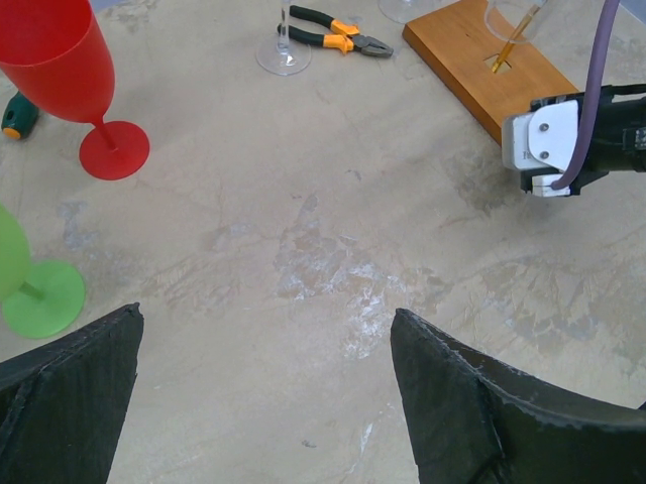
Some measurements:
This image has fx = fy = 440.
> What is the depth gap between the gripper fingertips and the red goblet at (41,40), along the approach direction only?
Roughly 0.275 metres.
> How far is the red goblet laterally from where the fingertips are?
0.192 metres left.
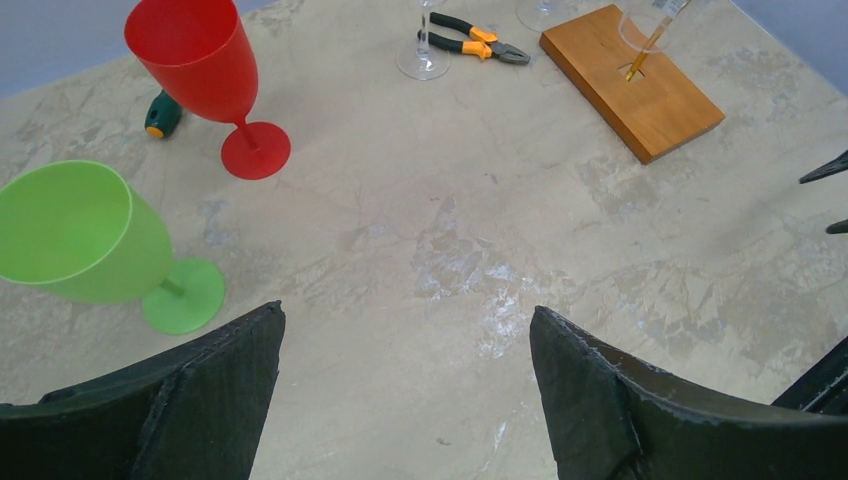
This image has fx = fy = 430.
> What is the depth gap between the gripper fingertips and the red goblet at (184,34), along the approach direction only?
Roughly 0.279 metres.
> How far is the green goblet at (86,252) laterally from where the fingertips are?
0.245 metres left.
